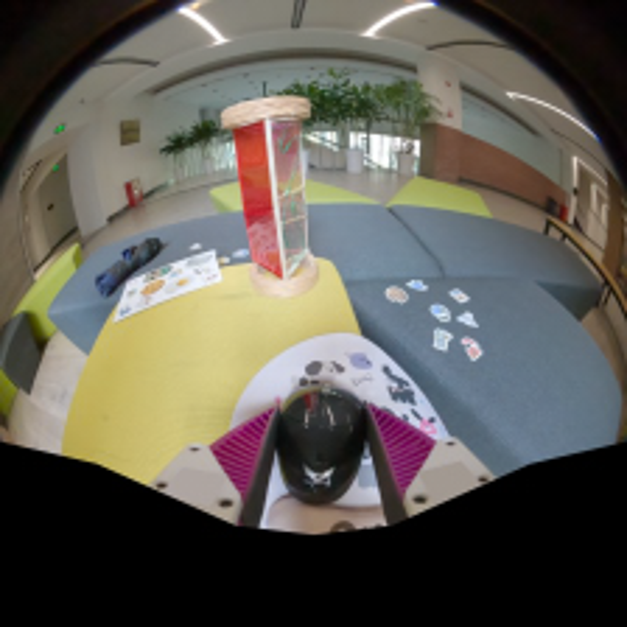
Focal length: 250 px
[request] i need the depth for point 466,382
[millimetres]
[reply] Close to 264 millimetres.
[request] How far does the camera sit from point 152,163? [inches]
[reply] 155.8 inches.
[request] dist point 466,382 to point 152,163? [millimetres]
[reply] Roughly 6553 millimetres.
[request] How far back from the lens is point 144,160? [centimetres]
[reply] Approximately 360.8 centimetres.
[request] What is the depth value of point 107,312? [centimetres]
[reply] Point 107,312 sits about 47.9 centimetres away.
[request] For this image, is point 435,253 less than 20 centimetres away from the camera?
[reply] no
